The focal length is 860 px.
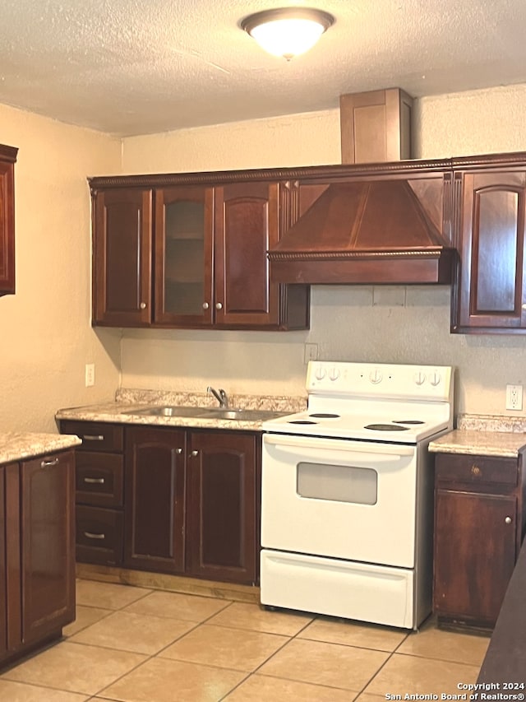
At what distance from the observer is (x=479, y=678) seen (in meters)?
1.41

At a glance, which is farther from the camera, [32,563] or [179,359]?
[179,359]

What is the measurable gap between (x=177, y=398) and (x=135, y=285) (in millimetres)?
723

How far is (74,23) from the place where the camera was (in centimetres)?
320

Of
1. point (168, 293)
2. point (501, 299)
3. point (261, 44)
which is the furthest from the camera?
point (168, 293)

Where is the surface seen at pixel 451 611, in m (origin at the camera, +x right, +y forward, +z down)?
(0.84, 3.84, 1.16)

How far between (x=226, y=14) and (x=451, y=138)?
161 centimetres

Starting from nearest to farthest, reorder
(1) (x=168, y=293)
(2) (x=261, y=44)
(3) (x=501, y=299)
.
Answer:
(2) (x=261, y=44)
(3) (x=501, y=299)
(1) (x=168, y=293)

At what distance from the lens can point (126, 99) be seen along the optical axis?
4320 mm

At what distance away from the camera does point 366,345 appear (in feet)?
15.0

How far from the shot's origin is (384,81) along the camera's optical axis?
13.2ft

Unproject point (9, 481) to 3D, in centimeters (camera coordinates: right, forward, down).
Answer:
(-98, 334, 50)

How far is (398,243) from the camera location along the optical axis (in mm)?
3971

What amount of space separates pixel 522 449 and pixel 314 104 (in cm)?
204

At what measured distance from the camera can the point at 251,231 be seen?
14.8ft

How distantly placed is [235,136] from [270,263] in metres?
1.01

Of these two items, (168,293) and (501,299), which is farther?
(168,293)

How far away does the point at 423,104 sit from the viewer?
436 centimetres

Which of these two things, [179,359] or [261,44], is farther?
[179,359]

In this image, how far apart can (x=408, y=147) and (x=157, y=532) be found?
2356 mm

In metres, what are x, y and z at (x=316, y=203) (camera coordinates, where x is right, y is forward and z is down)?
(0.27, 4.33, -0.74)

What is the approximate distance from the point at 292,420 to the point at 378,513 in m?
0.63

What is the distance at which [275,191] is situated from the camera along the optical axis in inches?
175
